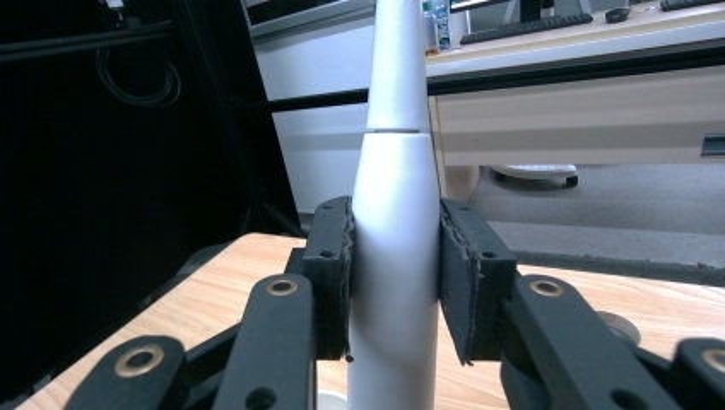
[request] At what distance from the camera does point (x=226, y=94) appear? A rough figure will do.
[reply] Somewhere near 54 inches.
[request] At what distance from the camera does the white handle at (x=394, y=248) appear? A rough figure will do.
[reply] Somewhere near 4 inches.
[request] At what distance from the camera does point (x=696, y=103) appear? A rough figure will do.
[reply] Somewhere near 41 inches.
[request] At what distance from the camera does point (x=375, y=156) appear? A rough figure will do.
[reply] Somewhere near 4 inches.
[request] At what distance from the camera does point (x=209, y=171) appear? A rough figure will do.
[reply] Somewhere near 58 inches.
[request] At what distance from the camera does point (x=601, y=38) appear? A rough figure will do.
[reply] Somewhere near 40 inches.
